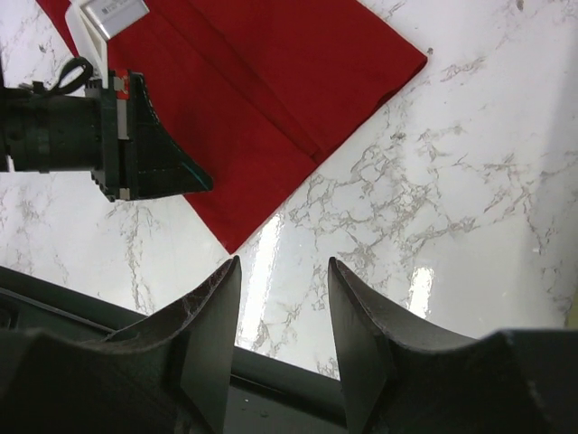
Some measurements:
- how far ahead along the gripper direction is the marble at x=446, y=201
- 5.0 in
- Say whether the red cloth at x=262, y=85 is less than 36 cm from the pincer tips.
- Yes
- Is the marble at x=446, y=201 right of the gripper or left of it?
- Right
